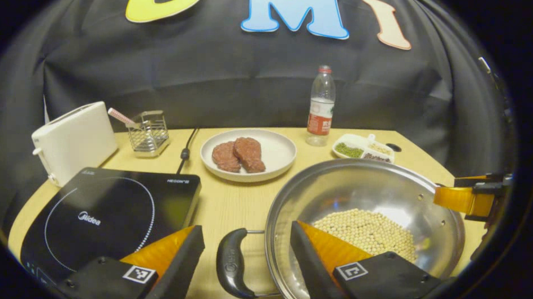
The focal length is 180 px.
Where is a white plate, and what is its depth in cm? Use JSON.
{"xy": [278, 146], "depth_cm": 44.5}
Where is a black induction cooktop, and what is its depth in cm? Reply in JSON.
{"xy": [117, 209], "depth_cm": 20.2}
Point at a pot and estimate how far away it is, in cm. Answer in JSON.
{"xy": [341, 185], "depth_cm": 24.6}
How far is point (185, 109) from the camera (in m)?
0.570
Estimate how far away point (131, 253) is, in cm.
14.4
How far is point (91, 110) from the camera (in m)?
0.339
